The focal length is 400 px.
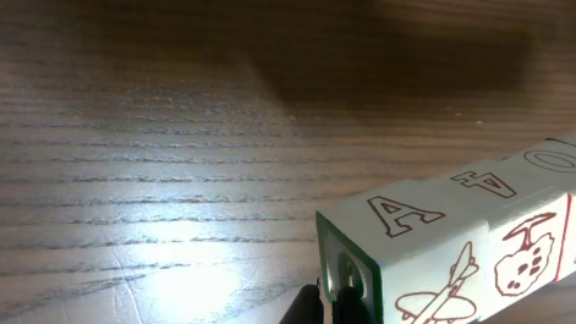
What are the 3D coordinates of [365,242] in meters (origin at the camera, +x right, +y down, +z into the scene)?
(0.017, 0.018, 0.086)

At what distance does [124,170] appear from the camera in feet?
0.47

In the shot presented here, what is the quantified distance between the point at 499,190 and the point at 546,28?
120mm

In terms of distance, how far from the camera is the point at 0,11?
12.0 centimetres

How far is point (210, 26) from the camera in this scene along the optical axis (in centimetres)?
13.6

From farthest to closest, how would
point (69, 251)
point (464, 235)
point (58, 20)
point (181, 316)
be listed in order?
point (181, 316), point (69, 251), point (58, 20), point (464, 235)

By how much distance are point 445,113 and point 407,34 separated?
40mm

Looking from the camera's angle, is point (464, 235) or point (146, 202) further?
point (146, 202)

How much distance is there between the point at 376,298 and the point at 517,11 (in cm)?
15.1

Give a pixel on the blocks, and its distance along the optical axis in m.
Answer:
(510, 239), 0.091 m

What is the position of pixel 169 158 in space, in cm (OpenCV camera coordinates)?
(-4.1, -0.1, 14.6)

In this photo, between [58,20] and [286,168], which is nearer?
[58,20]

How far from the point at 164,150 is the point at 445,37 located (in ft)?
0.39

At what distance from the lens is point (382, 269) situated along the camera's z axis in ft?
0.26

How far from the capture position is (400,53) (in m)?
0.16

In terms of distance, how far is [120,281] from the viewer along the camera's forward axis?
0.15 metres

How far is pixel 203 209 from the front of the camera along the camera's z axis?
15.5cm

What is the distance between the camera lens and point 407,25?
0.506 feet
